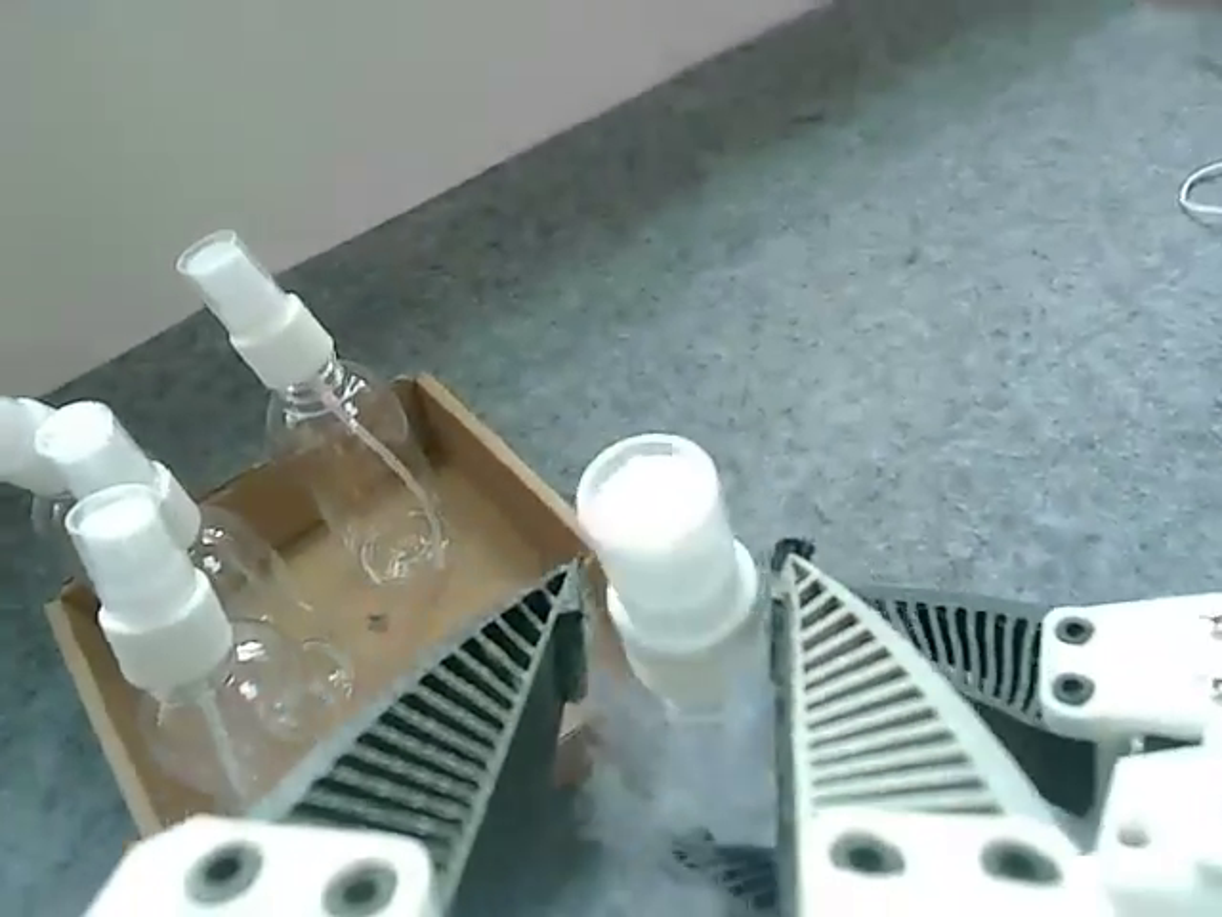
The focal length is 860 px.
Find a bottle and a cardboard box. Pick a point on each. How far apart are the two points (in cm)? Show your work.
Bottle: at (337, 421), depth ≈ 26.1 cm
Cardboard box: at (510, 524), depth ≈ 33.4 cm
Offset in the image plane ≈ 5.7 cm
Depth offset = 33.4 − 26.1 = 7.3 cm
Distance = √(offset in the image plane² + depth offset²) = √(5.7² + 7.3²) = 9.3 cm
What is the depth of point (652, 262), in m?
0.426
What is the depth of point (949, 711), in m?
0.093
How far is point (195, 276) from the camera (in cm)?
22.1
